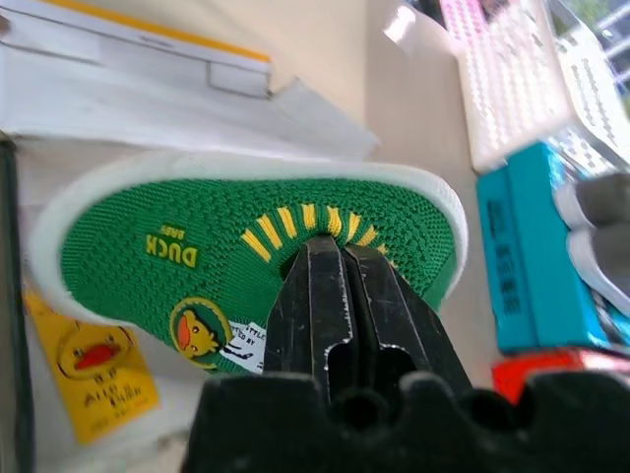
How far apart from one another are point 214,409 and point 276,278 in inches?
2.37

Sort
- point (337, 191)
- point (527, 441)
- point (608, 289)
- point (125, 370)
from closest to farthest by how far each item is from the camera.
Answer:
1. point (527, 441)
2. point (337, 191)
3. point (125, 370)
4. point (608, 289)

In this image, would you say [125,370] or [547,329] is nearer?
[125,370]

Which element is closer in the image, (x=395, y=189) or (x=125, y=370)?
(x=395, y=189)

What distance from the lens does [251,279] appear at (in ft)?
0.376

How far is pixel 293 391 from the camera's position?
0.190 ft

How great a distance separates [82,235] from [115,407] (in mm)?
103

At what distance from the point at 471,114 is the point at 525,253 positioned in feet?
0.640

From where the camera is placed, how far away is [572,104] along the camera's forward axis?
1.236ft

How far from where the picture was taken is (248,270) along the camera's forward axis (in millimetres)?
113

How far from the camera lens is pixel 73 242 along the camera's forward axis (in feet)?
0.393

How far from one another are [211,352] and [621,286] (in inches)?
13.26

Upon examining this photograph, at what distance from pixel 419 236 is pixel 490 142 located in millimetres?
368

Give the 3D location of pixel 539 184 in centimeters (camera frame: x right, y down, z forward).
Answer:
(21.3, -4.8, 35.7)

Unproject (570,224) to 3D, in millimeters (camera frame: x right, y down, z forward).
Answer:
(219, -10, 323)

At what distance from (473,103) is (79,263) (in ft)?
1.527

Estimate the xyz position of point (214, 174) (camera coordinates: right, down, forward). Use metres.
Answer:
(-0.026, -0.017, 0.105)

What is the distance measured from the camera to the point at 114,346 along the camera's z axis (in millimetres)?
188

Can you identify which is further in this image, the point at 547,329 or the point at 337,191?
the point at 547,329

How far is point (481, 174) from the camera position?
43.3cm

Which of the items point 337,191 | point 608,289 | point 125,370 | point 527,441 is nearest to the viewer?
point 527,441

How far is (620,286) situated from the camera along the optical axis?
30.9 centimetres

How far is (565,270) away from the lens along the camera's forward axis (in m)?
0.317
